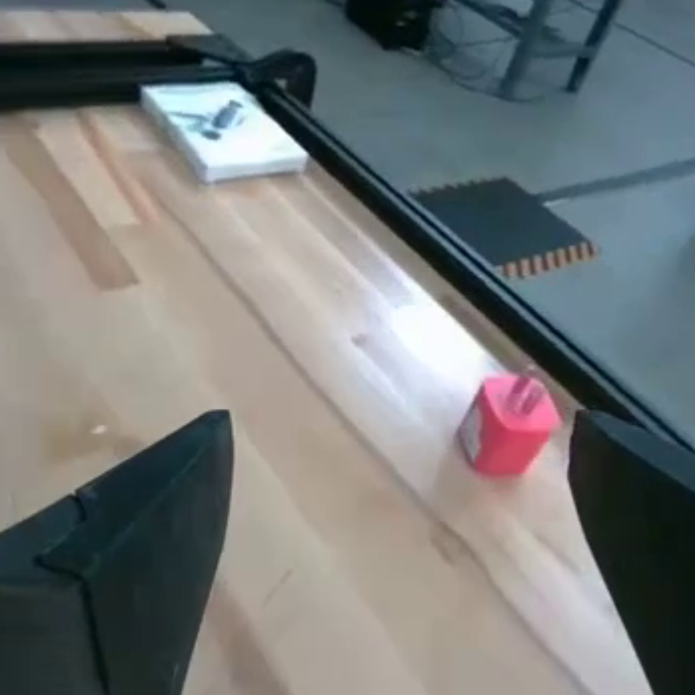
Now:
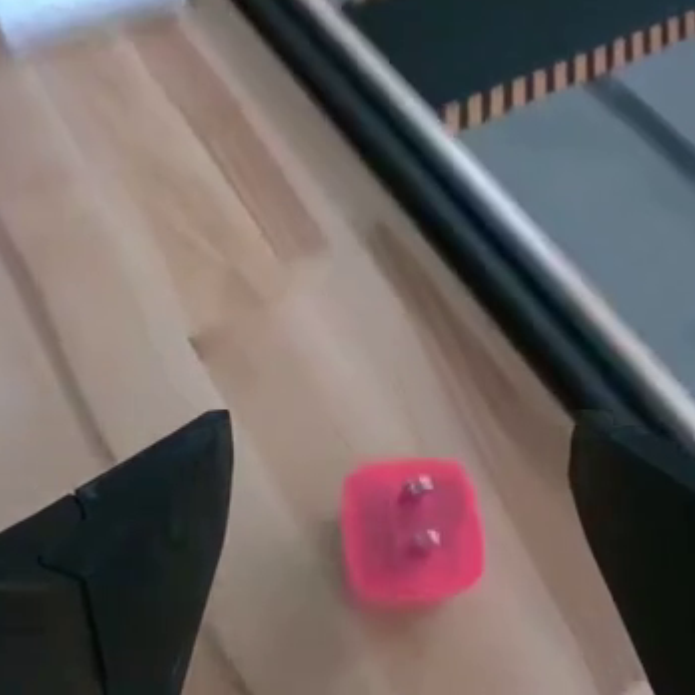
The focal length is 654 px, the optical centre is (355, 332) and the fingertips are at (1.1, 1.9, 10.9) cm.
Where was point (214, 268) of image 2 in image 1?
[356, 306]
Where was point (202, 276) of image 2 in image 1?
[350, 309]
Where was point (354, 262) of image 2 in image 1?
[436, 311]
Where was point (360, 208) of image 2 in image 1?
[433, 288]
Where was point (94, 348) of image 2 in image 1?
[297, 339]
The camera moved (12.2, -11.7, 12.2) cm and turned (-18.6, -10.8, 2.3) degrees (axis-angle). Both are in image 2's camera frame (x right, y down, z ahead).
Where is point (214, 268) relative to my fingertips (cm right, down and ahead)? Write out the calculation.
In image 1: (356, 306)
Lens distortion: small
Corrected for the turn = (356, 306) rotated by (18.6, 10.8, -2.3) degrees = (481, 77)
Disparity in x = 481 - 214 = 267 px
Pixels from centre = 481 - 355 = 126 px
Depth = (focal length × move right - pixels from centre × move ahead) / disparity = (654 × 12.2 - 126 × 12.2) / 267 = (7978.8 - 1537.2) / 267 = 6441.6 / 267 = 24.1 cm
Right of the camera = (x - centre x) × depth / focal length = (214 - 355) × 24.1 / 654 = -5.2 cm
Down from the camera = (y - centre y) × depth / focal length = (268 - 332) × 24.1 / 654 = -2.4 cm
Offset = (right, down, depth) - fingertips = (-5.2, -2.4, 24.1) - (1.1, 1.9, 10.9) = (-6.3, -4.3, 13.2) cm
If I closed now, would that point be between the fingertips? no
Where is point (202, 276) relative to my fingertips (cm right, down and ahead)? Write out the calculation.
In image 1: (350, 309)
Lens distortion: small
Corrected for the turn = (350, 309) rotated by (18.6, 10.8, -2.3) degrees = (474, 81)
Disparity in x = 474 - 202 = 272 px
Pixels from centre = 474 - 355 = 119 px
Depth = (focal length × move right - pixels from centre × move ahead) / disparity = (654 × 12.2 - 119 × 12.2) / 272 = (7978.8 - 1451.8) / 272 = 6527 / 272 = 24.0 cm
Right of the camera = (x - centre x) × depth / focal length = (202 - 355) × 24.0 / 654 = -5.6 cm
Down from the camera = (y - centre y) × depth / focal length = (276 - 332) × 24.0 / 654 = -2.1 cm
Offset = (right, down, depth) - fingertips = (-5.6, -2.1, 24.0) - (1.1, 1.9, 10.9) = (-6.7, -4.0, 13.1) cm
If I closed now, would that point be between the fingertips? no
